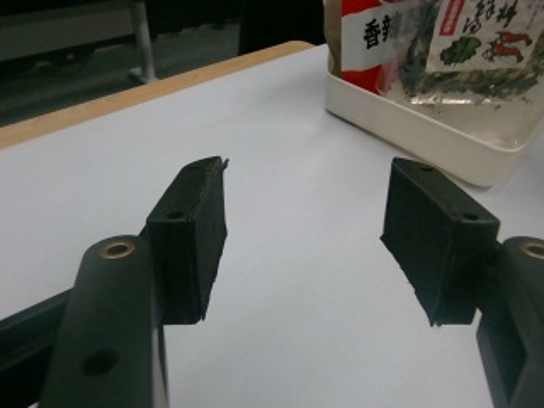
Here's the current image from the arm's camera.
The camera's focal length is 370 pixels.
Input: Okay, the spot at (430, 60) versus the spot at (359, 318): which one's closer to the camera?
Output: spot at (359, 318)
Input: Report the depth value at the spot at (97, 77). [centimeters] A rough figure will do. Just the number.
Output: 188
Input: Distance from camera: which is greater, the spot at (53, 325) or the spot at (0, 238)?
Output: spot at (0, 238)
